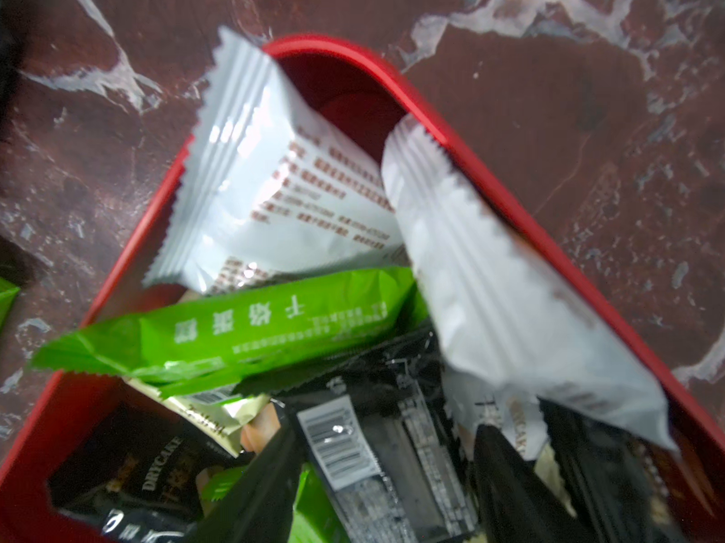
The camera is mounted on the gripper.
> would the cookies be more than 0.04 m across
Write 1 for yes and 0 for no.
0
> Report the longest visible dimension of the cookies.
0.070 m
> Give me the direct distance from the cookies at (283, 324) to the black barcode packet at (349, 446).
0.035 m
